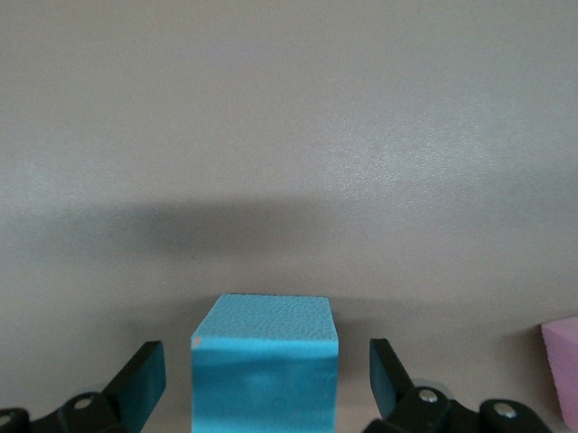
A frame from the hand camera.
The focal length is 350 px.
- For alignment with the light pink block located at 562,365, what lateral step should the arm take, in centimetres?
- Around 14.9 centimetres to the right.
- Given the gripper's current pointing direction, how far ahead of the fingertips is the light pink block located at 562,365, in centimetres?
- 0.9 centimetres along the approach axis.
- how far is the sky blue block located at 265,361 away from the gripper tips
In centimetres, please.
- 2.8 centimetres away.
